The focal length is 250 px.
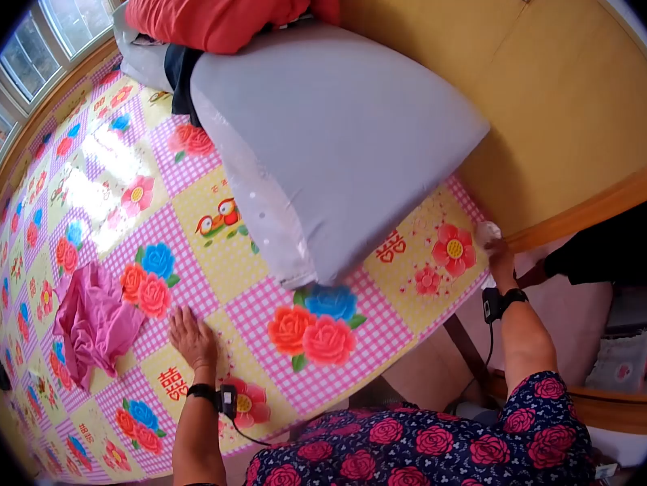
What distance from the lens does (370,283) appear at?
525 millimetres

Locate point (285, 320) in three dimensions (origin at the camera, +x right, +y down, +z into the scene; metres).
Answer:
(-0.080, 0.161, 0.499)

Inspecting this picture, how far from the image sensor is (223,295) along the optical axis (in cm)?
50.1

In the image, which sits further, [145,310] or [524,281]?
[524,281]

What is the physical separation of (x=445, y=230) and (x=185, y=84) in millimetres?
755

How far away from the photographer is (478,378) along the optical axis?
1.179m

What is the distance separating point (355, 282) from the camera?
522mm

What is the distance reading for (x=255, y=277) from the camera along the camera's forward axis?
513mm

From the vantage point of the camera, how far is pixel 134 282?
496 millimetres

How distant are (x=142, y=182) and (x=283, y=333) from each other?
0.570m

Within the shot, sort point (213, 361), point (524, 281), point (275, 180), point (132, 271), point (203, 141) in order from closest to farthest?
point (275, 180)
point (213, 361)
point (132, 271)
point (203, 141)
point (524, 281)

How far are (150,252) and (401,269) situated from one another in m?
0.613

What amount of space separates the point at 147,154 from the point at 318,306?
2.203 feet

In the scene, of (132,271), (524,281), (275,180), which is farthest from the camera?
(524,281)

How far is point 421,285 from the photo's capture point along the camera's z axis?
530 millimetres

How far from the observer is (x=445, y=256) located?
21.56 inches

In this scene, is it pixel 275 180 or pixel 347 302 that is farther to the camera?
pixel 347 302

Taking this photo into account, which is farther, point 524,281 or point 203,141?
point 524,281

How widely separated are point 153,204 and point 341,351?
0.596 metres

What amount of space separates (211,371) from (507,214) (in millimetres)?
777

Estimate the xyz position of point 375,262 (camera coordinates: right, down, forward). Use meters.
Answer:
(0.113, 0.042, 0.538)

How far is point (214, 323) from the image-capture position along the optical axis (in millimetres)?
488

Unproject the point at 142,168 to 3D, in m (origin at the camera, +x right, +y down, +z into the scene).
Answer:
(-0.536, -0.219, 0.569)
